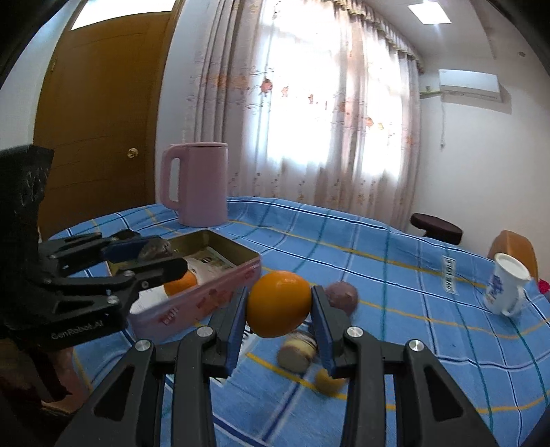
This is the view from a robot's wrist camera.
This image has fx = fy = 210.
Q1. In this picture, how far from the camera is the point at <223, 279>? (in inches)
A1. 9.7 in

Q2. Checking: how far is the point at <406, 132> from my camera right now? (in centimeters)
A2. 174.8 cm

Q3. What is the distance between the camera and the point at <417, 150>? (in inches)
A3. 73.4 in

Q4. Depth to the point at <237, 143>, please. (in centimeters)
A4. 107.1 cm

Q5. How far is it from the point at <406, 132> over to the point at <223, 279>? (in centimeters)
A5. 239.7 cm

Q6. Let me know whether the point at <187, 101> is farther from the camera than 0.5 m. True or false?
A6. true

